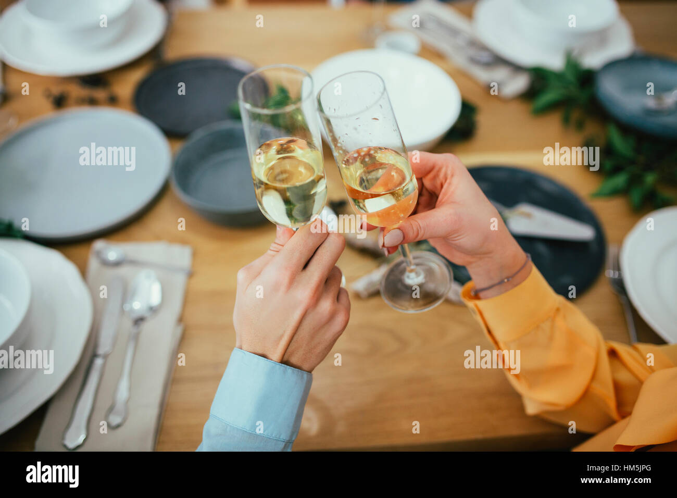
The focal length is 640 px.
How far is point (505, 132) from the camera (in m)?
0.96
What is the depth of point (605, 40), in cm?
106.9
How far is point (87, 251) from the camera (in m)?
0.79
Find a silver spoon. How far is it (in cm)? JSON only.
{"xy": [138, 314], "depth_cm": 72.0}
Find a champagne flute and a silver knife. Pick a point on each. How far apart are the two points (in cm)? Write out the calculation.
Champagne flute: pixel (380, 181), depth ≈ 59.8 cm
Silver knife: pixel (95, 366), depth ≈ 67.7 cm
Difference in the image plane ≈ 35.1 cm
Depth difference = 67.7 - 59.8 = 7.9 cm
Total distance = √(difference in the image plane² + depth difference²) = √(35.1² + 7.9²) = 36.0 cm
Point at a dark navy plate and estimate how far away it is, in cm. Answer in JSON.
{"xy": [543, 250], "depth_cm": 78.9}
